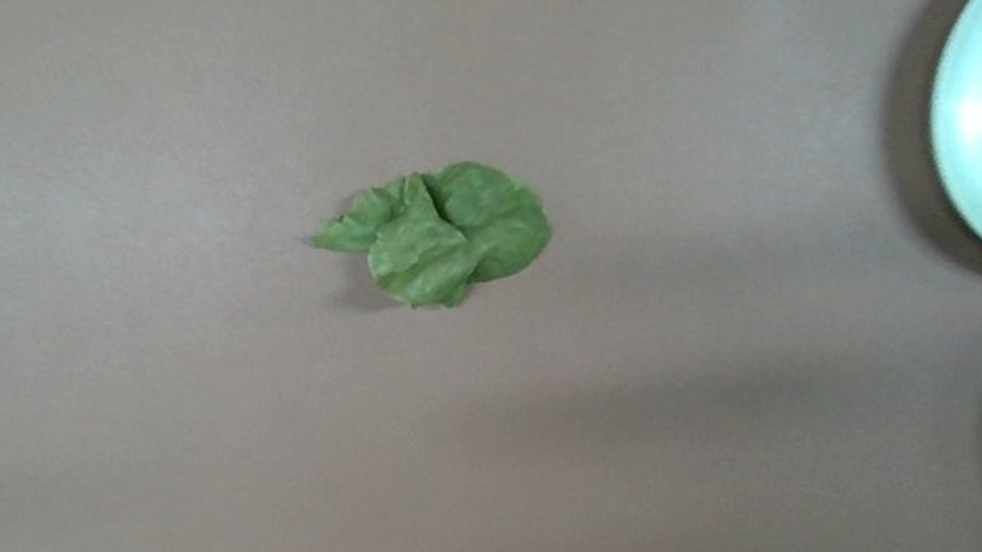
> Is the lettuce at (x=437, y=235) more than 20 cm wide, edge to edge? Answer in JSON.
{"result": false}
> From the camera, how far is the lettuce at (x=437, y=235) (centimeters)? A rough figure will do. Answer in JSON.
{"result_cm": 45}
